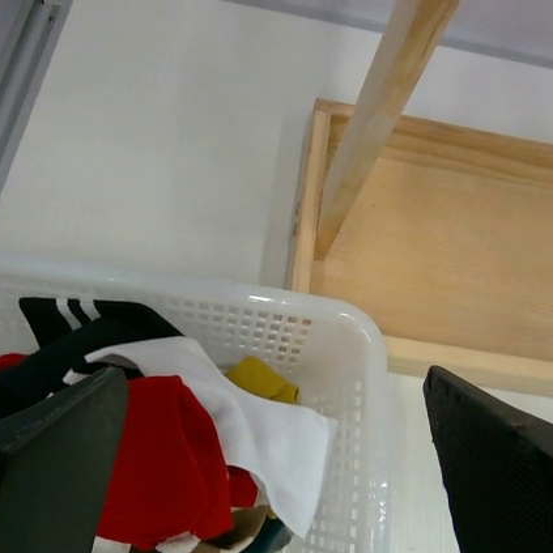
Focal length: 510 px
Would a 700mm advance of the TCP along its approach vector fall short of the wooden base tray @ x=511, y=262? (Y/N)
N
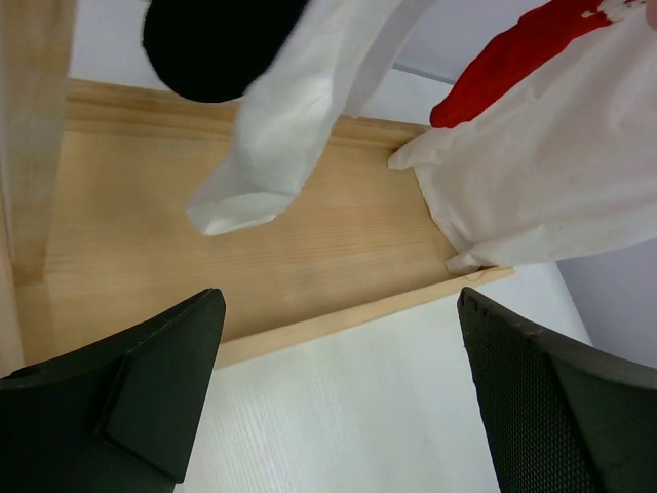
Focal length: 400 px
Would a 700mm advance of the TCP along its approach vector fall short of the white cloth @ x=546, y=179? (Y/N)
N
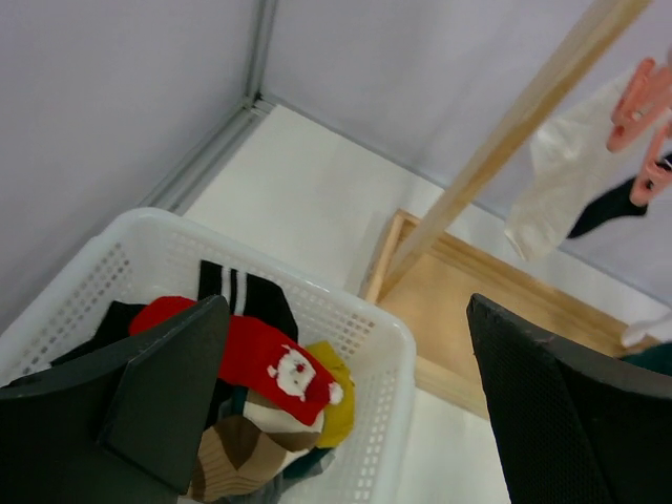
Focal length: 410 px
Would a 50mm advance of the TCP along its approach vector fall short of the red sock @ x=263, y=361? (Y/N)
Y
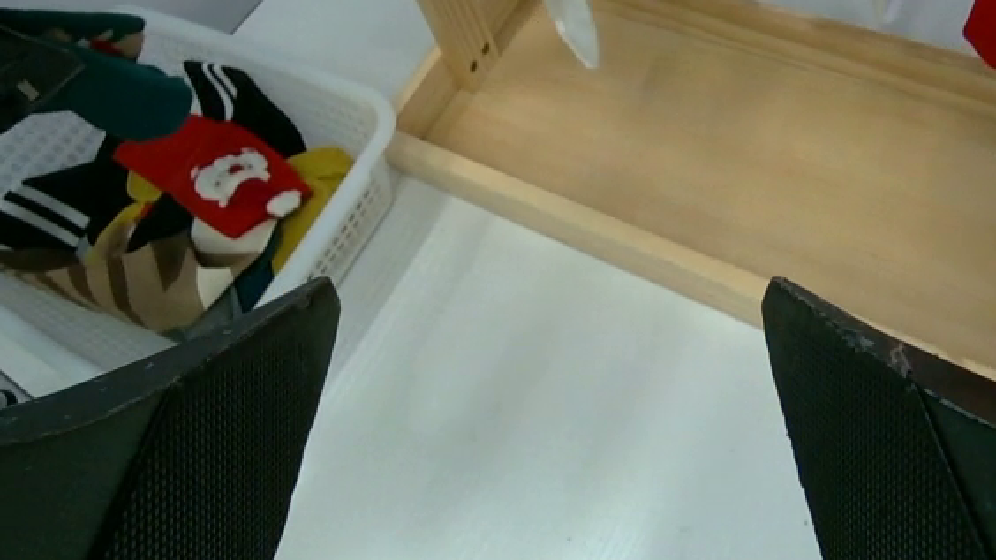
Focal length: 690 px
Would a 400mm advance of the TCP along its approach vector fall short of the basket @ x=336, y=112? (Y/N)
N
